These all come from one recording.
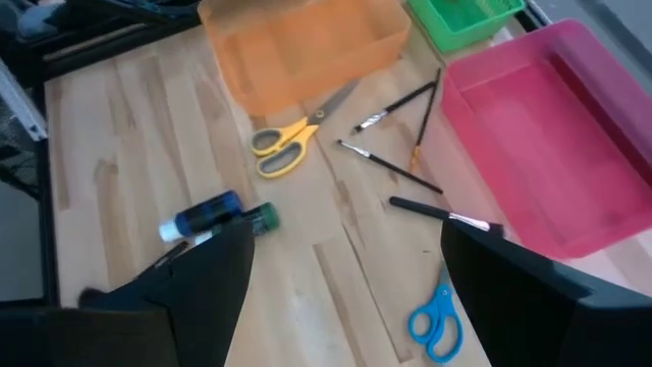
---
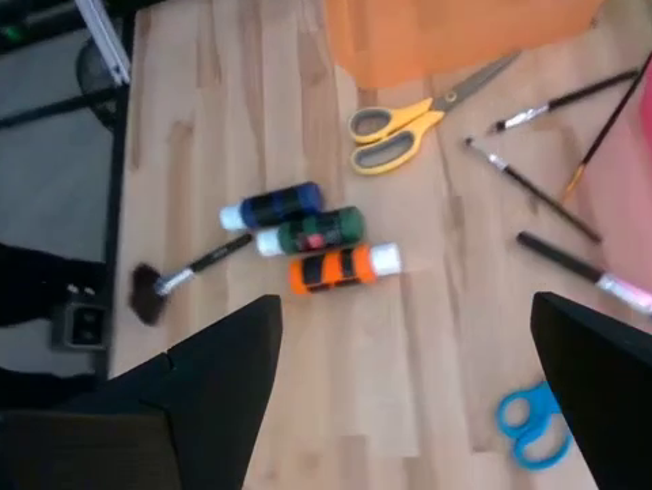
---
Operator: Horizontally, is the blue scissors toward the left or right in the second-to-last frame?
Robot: Right
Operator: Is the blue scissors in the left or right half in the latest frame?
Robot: Right
